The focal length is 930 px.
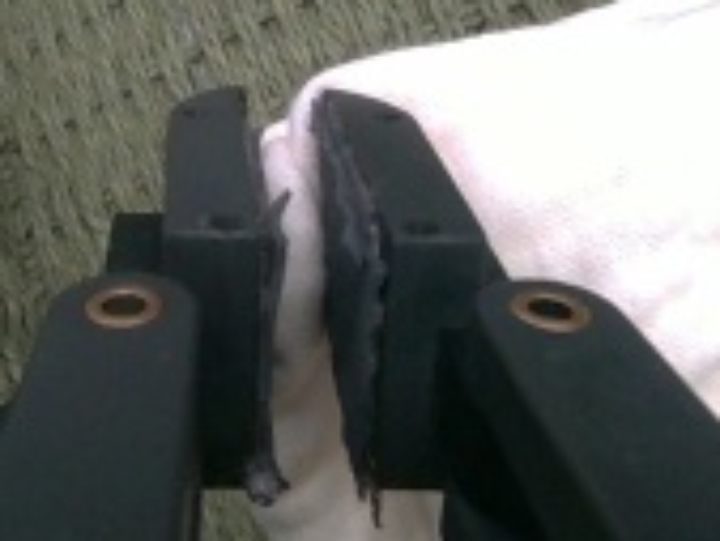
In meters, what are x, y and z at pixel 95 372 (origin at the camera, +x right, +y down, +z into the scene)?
(-0.019, 0.008, 0.067)

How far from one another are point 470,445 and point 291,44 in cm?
16.8

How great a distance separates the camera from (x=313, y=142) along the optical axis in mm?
111

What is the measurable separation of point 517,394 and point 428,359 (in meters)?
0.018

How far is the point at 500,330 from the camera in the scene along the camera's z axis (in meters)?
0.075

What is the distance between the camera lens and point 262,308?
0.086 m

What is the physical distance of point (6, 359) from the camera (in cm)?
19.0

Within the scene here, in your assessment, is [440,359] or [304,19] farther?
[304,19]

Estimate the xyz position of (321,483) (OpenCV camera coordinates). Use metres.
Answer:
(-0.005, 0.023, 0.102)

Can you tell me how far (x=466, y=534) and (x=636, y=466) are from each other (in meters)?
0.023

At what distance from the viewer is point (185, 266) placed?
83 mm

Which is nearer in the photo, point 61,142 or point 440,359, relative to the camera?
point 440,359

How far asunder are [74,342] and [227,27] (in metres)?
0.180

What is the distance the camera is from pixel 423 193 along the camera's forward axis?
0.091 metres

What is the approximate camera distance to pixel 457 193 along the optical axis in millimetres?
93

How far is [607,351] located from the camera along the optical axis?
74 millimetres

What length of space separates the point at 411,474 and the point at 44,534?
0.043 m

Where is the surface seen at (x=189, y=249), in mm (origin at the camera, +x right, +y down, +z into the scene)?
(-15, -2, 82)

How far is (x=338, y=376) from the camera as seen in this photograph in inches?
3.84

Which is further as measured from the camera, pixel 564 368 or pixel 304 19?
pixel 304 19

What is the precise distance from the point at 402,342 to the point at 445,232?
11 millimetres
